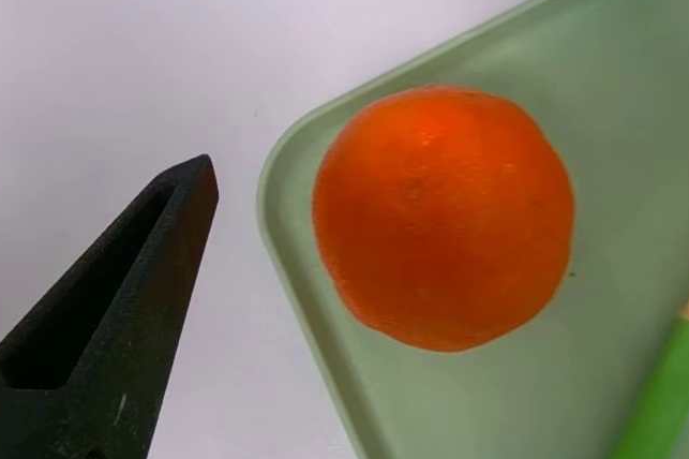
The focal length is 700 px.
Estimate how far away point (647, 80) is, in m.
0.241
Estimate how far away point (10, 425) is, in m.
0.068
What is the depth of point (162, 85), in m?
0.266
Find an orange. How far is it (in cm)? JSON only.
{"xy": [444, 204], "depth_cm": 16.6}
